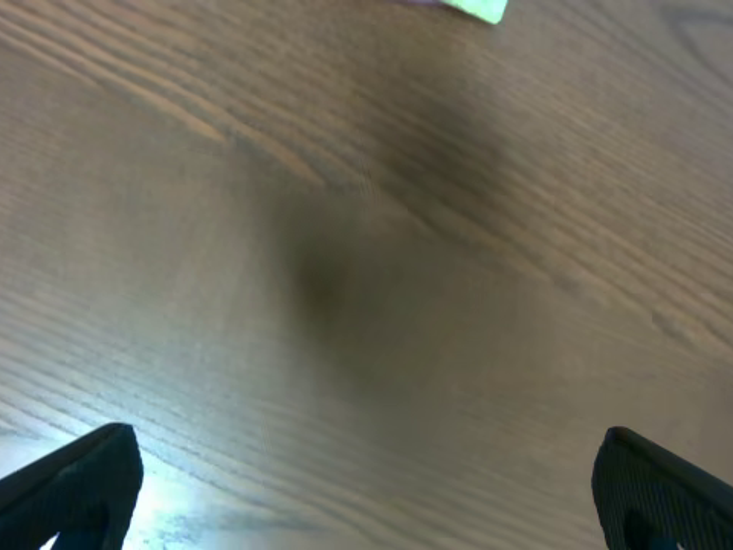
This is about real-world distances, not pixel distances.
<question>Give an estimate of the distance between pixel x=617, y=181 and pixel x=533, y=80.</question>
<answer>A string stretched from pixel x=617, y=181 to pixel x=533, y=80 would measure 0.093 m.</answer>
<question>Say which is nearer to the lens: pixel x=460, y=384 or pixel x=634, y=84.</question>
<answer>Measured from the camera, the closer of pixel x=460, y=384 and pixel x=634, y=84 is pixel x=460, y=384.</answer>
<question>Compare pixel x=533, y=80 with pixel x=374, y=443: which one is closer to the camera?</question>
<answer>Between pixel x=533, y=80 and pixel x=374, y=443, the one that comes first in depth is pixel x=374, y=443.</answer>
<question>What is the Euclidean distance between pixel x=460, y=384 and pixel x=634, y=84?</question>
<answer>distance from pixel x=460, y=384 to pixel x=634, y=84 is roughly 0.263 m</answer>
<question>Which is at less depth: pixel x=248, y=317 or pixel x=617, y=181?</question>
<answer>Comparing pixel x=248, y=317 with pixel x=617, y=181, the nearer to the camera is pixel x=248, y=317.</answer>
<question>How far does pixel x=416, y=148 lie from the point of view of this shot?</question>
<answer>The estimated depth of pixel x=416, y=148 from the camera is 0.318 m.</answer>
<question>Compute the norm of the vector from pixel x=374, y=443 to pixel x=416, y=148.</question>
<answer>Going straight from pixel x=374, y=443 to pixel x=416, y=148 covers 0.183 m.</answer>
